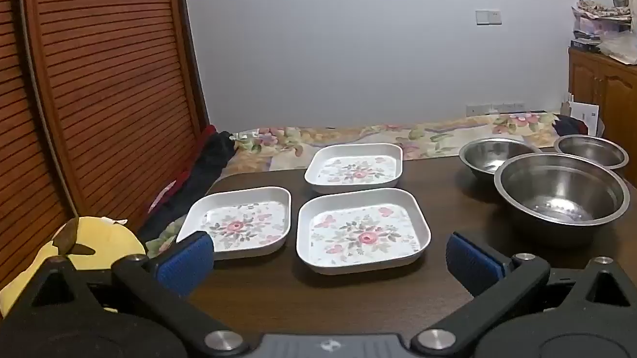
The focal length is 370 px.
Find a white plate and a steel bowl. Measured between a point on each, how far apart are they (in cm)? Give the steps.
White plate: at (357, 231), depth ≈ 43.5 cm
Steel bowl: at (562, 199), depth ≈ 41.1 cm
Offset across the image ≈ 27.6 cm
Depth offset = 43.5 - 41.1 = 2.4 cm
Straight-line distance = sqrt(offset across the image^2 + depth offset^2) = sqrt(27.6^2 + 2.4^2) = 27.7 cm
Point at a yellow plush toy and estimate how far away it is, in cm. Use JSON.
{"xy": [90, 242], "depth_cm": 57.8}
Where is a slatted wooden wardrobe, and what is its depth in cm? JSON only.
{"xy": [72, 98], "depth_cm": 69.0}
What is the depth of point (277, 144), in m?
1.41
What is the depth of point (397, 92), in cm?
218.3
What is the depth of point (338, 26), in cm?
206.6
